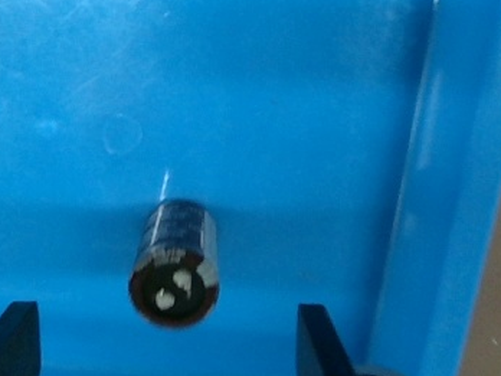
> Say whether I should move up or down, in my camera's view, to point at the capacitor near (x=176, y=281).
a) down
b) up
b
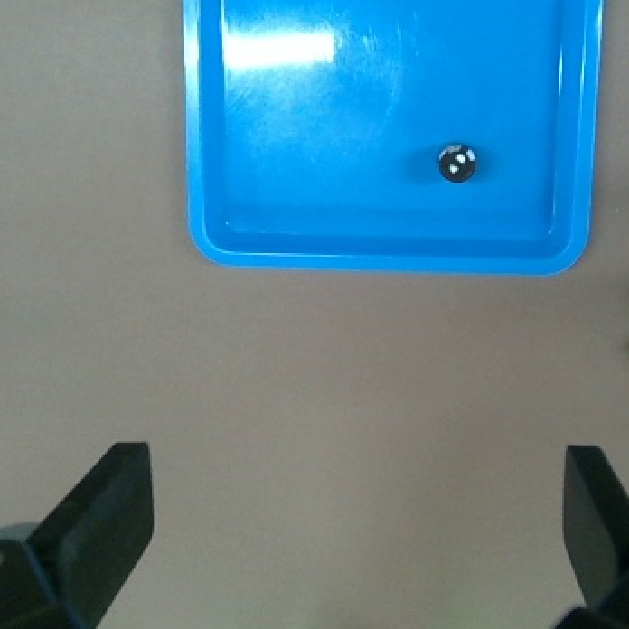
> Say whether I should move up or down, in my camera's view, to point at the capacitor near (x=454, y=161).
a) up
b) down
a
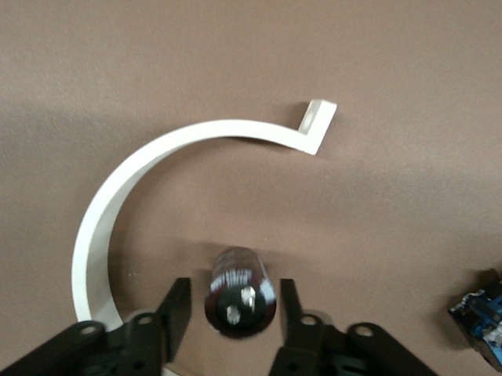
> Say whether I should move up or down, in my camera's view, to point at the white curved clip near (x=146, y=158).
a) up
b) down
a
